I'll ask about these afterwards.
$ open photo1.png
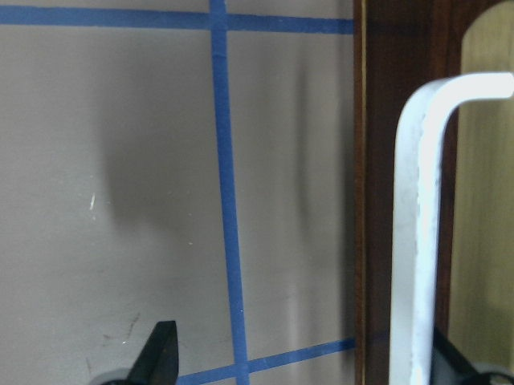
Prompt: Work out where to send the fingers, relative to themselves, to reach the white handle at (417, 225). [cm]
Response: 4.6cm right, 4.8cm up, 1.7cm back.

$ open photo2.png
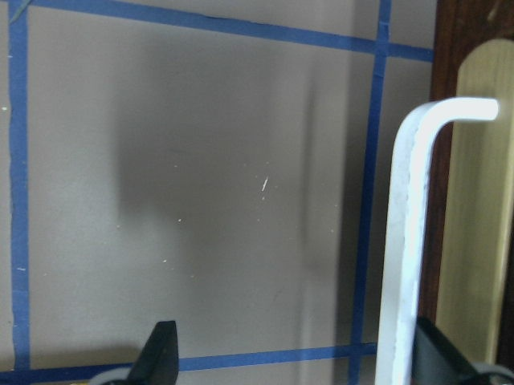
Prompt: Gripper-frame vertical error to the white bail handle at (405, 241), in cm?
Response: 4.1cm up.

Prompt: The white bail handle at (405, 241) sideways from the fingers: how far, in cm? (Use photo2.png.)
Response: 4.4cm right.

